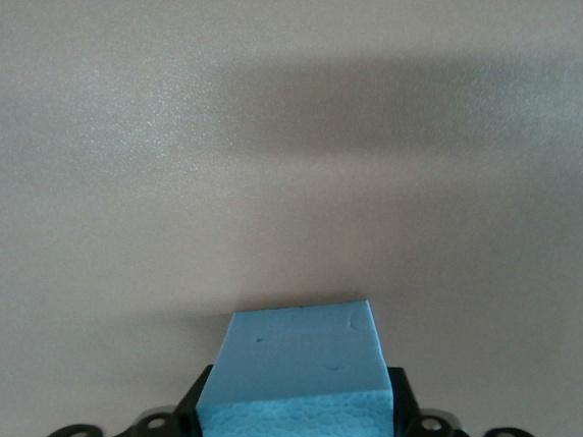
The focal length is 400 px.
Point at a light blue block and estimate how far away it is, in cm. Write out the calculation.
Location: (296, 402)
Edge pixels: (197, 410), (391, 392)
Apparent size = √((391 - 197)² + (410 - 392)²) = 195 px
Physical size ≈ 5.9 cm
Distance = focal length × physical size / apparent size = 400 × 5.9 / 195 = 12.1 cm
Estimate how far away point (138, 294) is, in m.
0.17
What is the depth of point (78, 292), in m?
0.17
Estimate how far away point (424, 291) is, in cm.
17.4
